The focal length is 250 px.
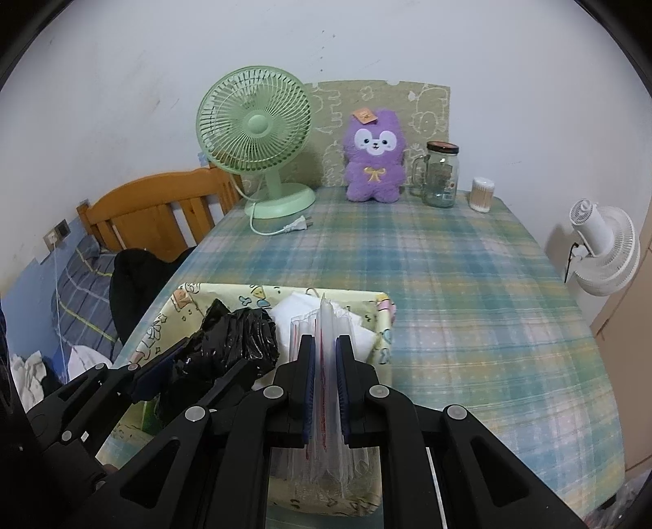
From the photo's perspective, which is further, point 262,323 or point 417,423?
point 262,323

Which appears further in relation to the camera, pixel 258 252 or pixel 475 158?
pixel 475 158

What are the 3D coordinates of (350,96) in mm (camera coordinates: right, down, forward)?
(62, -427, 465)

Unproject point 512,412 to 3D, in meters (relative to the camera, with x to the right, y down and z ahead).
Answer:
(0.190, 0.133, 0.173)

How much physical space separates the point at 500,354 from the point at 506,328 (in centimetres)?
4.4

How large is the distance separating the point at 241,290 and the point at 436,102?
1.927 ft

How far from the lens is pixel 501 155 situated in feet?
1.544

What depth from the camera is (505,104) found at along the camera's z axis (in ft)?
1.239

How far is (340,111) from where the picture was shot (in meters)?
0.496

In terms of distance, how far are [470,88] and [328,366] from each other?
0.657m

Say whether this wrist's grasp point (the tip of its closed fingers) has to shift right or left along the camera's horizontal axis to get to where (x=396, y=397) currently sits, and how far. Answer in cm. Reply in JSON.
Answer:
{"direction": "right", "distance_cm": 2.3}

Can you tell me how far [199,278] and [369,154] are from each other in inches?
16.17

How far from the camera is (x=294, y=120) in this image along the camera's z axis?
38.2 cm

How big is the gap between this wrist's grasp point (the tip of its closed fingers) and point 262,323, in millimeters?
40

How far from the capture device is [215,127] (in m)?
0.349

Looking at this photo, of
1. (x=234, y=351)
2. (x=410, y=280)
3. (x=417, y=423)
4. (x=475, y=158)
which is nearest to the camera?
(x=417, y=423)

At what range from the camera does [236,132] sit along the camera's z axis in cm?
35.9

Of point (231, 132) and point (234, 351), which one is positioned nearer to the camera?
point (234, 351)

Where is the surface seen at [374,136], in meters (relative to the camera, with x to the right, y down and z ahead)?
(0.107, -0.306, 0.464)

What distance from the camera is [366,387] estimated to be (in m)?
0.083

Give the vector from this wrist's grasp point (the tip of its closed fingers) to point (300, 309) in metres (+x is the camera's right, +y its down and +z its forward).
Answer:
(-0.017, -0.017, 0.038)

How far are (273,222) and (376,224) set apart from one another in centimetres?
20.7

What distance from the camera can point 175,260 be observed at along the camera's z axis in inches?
33.44

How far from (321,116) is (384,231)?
1.093 ft

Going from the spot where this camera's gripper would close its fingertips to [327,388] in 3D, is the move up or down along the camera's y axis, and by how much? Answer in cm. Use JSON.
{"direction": "down", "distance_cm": 1.9}

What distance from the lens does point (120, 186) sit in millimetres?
663

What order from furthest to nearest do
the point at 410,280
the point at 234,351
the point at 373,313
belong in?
1. the point at 410,280
2. the point at 373,313
3. the point at 234,351
